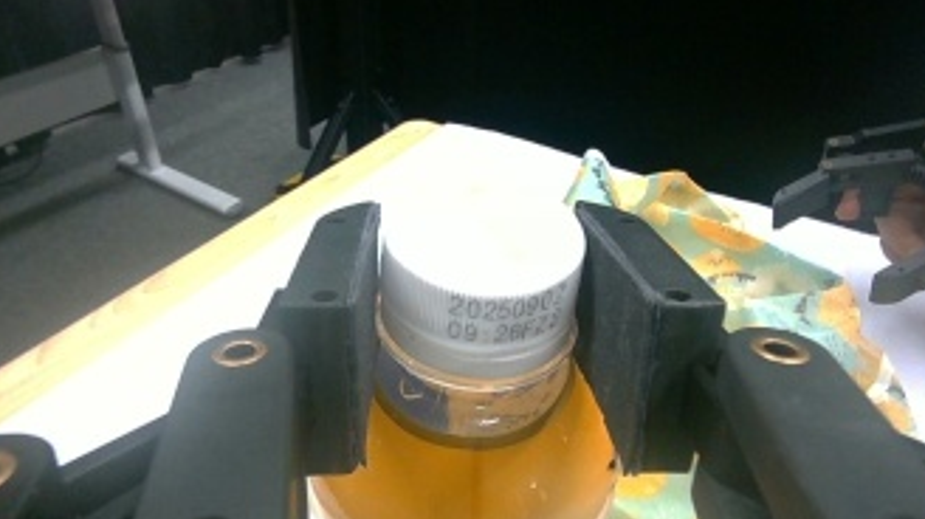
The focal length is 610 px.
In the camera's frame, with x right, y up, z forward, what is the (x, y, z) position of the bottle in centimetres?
(0.4, -3.8, 9.4)

